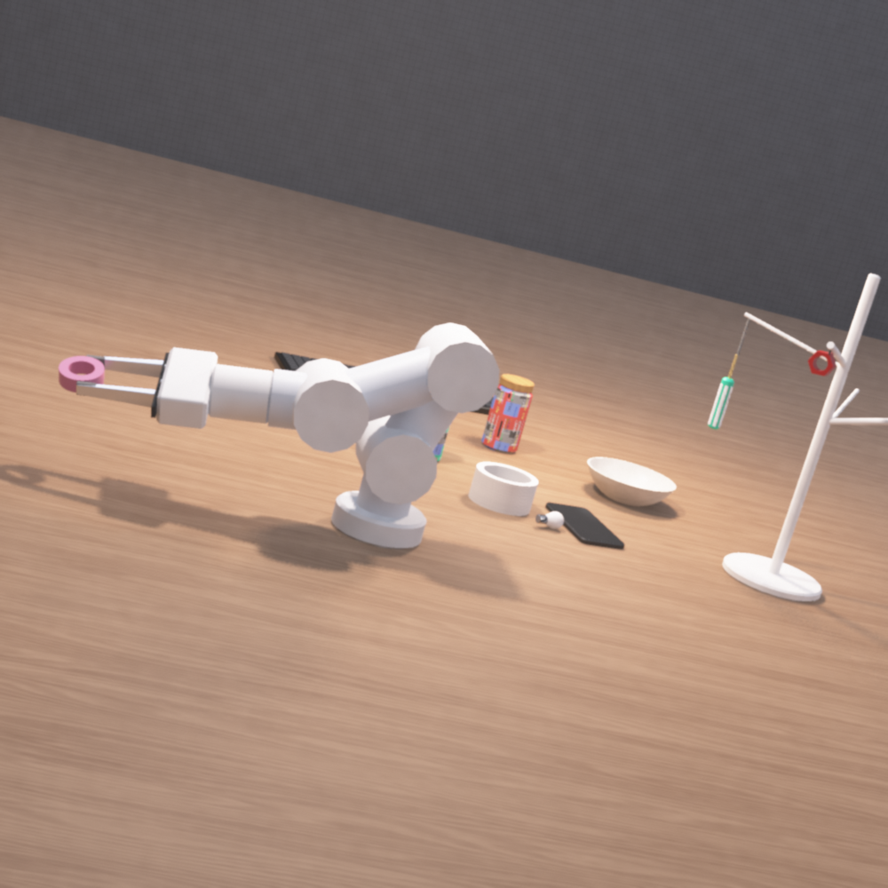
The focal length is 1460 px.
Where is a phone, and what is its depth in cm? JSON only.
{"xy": [586, 526], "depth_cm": 219.3}
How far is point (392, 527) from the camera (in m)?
1.88
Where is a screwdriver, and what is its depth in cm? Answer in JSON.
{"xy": [722, 400], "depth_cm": 220.3}
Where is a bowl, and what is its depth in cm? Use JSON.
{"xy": [630, 476], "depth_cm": 248.8}
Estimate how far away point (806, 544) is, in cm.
245.6
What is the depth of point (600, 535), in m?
2.17
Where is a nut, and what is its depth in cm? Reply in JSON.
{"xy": [828, 358], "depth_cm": 202.8}
